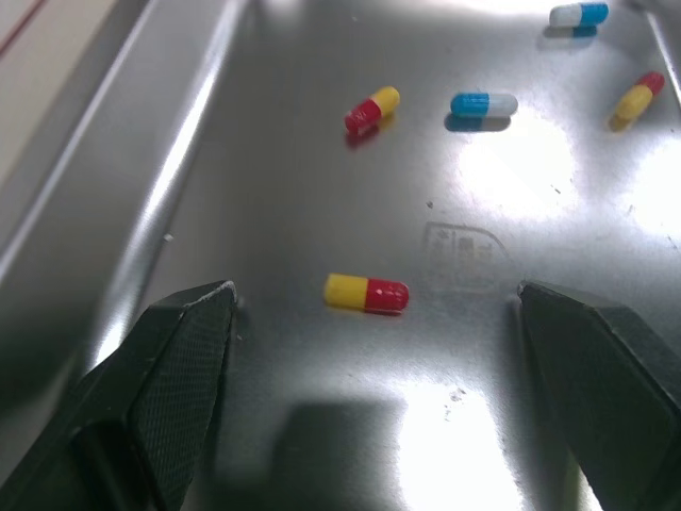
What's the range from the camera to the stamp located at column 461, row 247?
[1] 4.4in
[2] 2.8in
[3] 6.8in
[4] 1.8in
1
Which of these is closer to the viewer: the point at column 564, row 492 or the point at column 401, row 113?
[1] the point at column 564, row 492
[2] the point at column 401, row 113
1
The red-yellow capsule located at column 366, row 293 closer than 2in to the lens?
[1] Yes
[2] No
2
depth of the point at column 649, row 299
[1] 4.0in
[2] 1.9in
1
